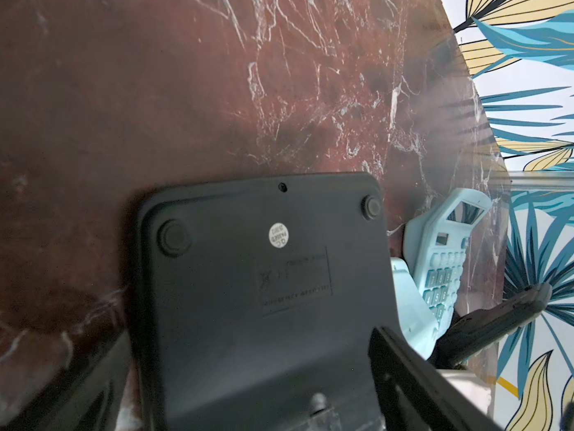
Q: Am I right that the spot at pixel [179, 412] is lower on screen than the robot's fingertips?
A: Yes
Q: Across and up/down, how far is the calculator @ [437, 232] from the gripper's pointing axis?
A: Right: 16.1 cm, down: 5.4 cm
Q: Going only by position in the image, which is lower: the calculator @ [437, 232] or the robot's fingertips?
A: The robot's fingertips
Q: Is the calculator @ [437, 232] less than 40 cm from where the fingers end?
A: Yes
